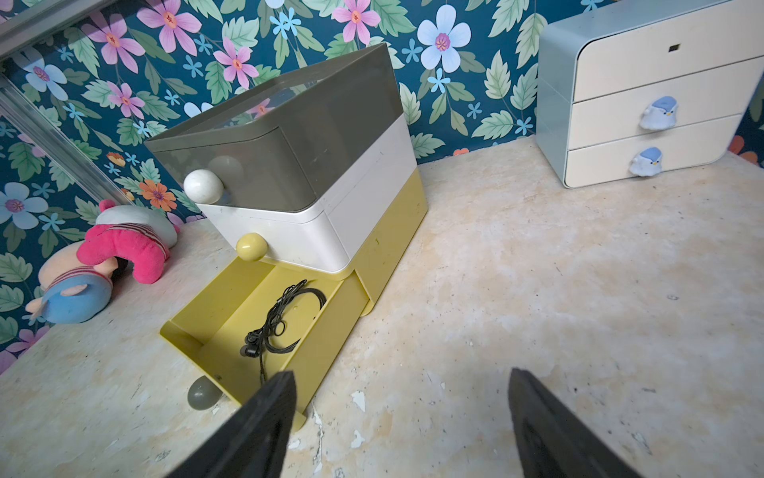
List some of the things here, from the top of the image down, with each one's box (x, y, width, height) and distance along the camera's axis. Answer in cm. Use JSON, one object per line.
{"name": "three-tier drawer box", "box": [536, 0, 228, 188], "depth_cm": 28.0}
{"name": "blue plush toy", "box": [640, 96, 38, 35], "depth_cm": 28.8}
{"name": "pink plush toy", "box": [77, 200, 102, 84], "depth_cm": 48.5}
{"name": "black cable", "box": [240, 280, 87, 105], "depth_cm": 31.0}

